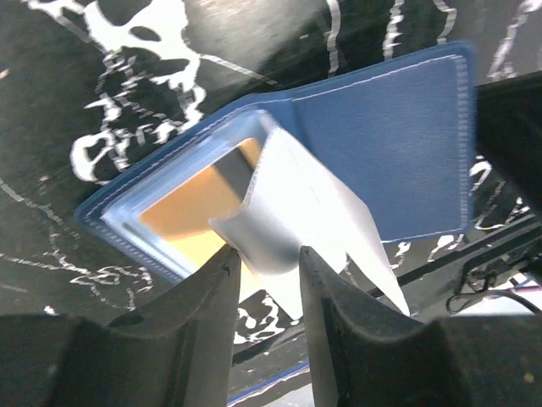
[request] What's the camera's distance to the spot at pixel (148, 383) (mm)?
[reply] 50
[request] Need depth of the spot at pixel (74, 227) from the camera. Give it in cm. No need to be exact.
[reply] 15
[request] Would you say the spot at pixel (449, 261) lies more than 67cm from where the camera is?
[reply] nope
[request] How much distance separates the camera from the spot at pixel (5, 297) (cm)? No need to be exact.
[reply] 16
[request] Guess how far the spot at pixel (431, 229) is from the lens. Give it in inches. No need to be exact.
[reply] 7
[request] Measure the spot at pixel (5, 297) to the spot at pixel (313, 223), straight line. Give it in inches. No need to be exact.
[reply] 6
